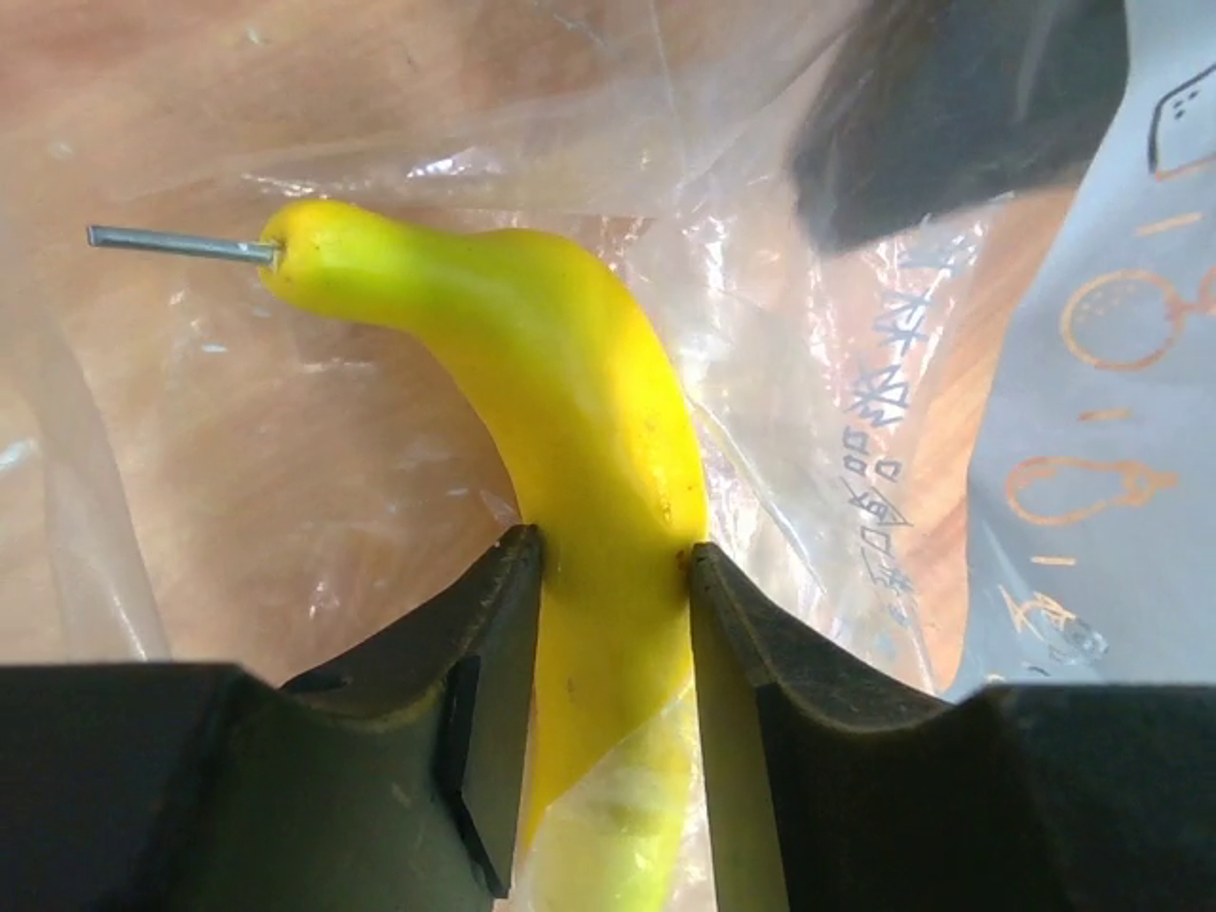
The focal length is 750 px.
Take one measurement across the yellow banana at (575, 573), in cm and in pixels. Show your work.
True size ≈ 13.0 cm
Endpoints: (426, 228), (683, 821)
Size in pixels = sqrt((683 - 426)^2 + (821 - 228)^2) = 646 px
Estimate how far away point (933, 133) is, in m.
0.207
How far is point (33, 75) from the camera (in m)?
0.125
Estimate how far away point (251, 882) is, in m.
0.041
